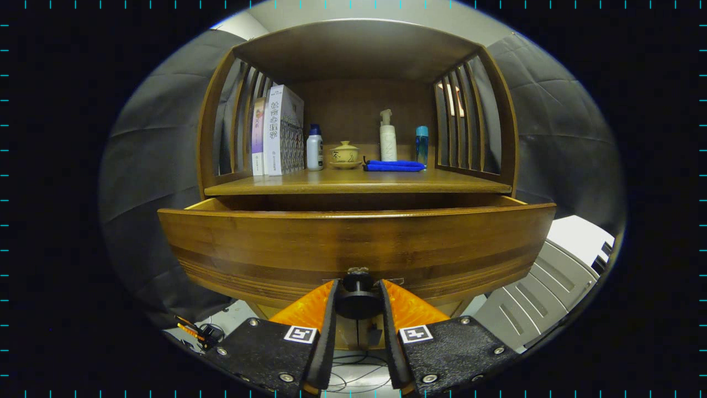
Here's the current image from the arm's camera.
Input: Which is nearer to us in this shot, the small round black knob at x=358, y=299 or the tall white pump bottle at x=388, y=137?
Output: the small round black knob
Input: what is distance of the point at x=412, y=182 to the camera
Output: about 25.0 centimeters
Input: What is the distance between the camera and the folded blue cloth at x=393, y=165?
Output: about 39.8 centimeters
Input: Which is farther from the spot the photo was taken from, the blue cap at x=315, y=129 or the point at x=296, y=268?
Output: the blue cap at x=315, y=129
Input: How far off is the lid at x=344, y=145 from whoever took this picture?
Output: about 44.4 centimeters
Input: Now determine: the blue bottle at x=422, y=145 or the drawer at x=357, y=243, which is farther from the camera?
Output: the blue bottle
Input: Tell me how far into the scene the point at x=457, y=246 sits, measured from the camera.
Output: about 13.9 centimeters
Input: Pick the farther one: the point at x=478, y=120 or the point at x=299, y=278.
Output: the point at x=478, y=120
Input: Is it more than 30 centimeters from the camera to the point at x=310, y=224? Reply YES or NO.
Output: NO
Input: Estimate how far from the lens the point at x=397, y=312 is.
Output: about 8.6 centimeters
